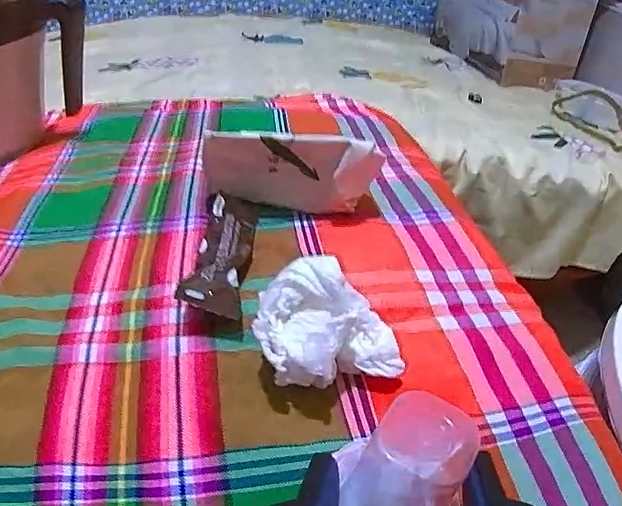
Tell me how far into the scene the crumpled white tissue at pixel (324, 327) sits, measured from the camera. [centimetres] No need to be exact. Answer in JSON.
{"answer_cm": 14}
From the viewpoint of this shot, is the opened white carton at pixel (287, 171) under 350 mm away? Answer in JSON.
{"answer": true}
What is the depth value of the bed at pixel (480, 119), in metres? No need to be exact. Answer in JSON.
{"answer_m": 0.70}
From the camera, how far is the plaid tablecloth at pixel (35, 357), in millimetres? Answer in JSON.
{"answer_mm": 150}
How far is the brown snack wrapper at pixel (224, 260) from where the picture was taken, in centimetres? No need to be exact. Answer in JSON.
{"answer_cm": 19}
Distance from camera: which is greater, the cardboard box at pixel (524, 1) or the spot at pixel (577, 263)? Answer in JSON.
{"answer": "cardboard box at pixel (524, 1)"}
